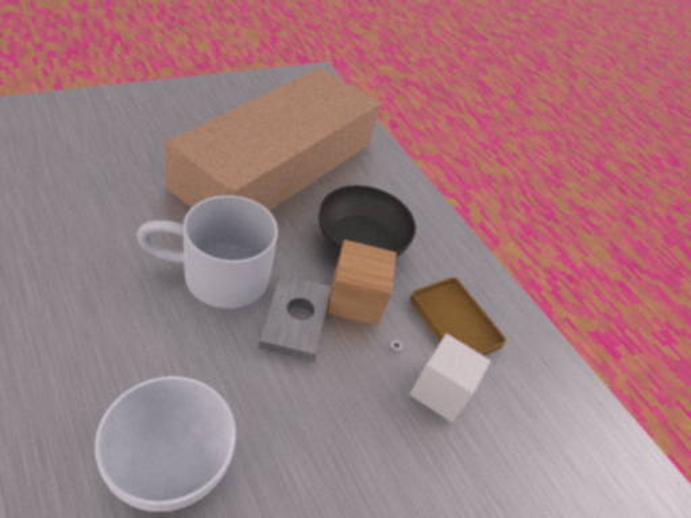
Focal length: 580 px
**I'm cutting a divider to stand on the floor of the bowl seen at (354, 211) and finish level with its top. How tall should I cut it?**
2.6 cm

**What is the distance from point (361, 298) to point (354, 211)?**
14.6 cm

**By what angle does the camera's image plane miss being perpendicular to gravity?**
43°

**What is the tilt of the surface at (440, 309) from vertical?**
90°

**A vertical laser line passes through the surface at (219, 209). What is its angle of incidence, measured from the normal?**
90°

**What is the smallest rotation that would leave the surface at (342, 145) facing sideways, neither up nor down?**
0°

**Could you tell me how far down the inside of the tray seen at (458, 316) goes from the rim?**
0.8 cm

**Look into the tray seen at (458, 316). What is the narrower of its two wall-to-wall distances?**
5.4 cm

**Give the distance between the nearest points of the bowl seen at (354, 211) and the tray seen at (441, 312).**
3.9 cm

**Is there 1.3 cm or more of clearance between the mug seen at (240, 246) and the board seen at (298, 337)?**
no

